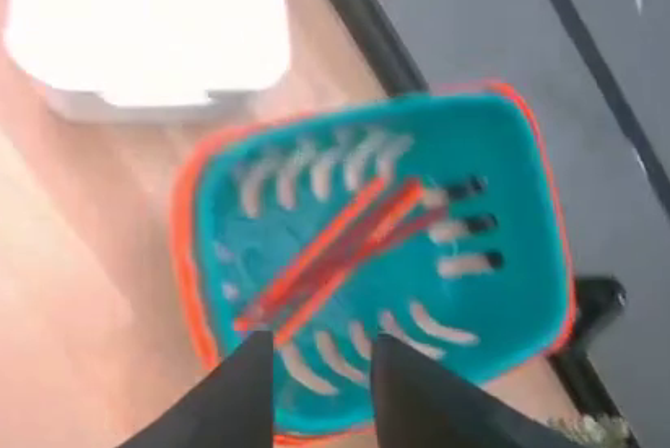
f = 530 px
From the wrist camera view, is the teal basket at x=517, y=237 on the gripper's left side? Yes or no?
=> no
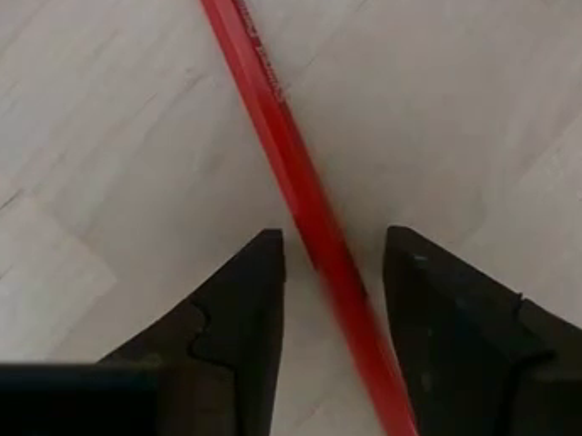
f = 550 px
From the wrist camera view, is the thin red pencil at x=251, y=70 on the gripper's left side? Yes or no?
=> yes
